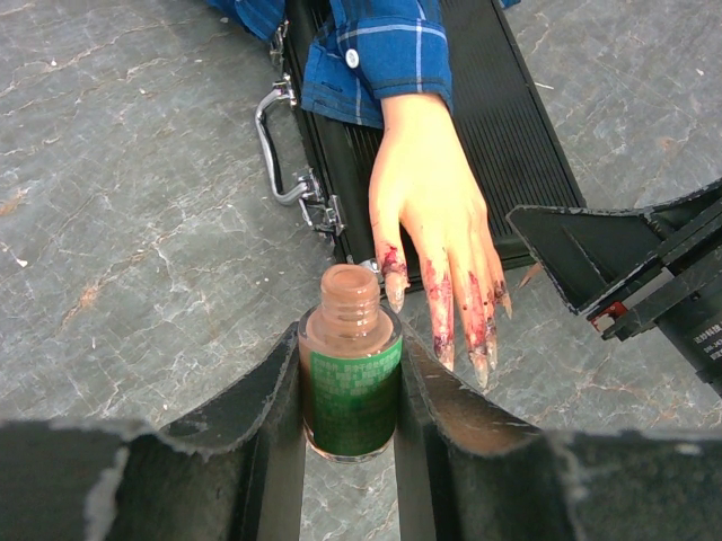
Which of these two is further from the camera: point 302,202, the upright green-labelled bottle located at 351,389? Measured from the camera, the farther of point 302,202 and the upright green-labelled bottle located at 351,389 is point 302,202.
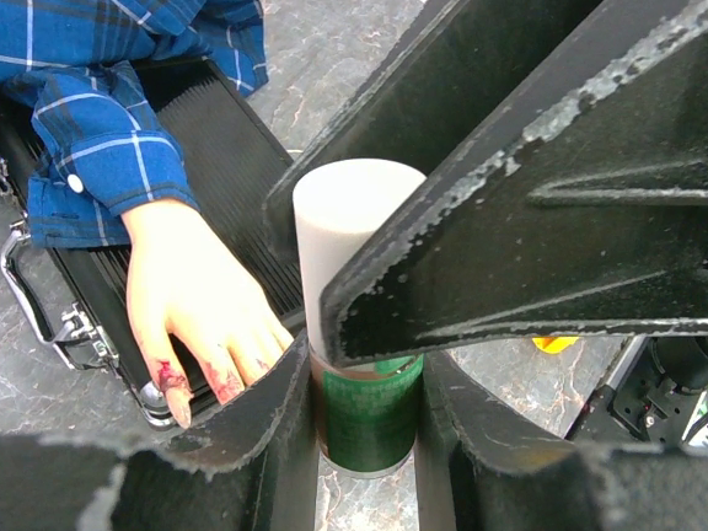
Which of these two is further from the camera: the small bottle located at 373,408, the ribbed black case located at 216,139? Measured from the camera, the farther of the small bottle located at 373,408 and the ribbed black case located at 216,139 is the ribbed black case.
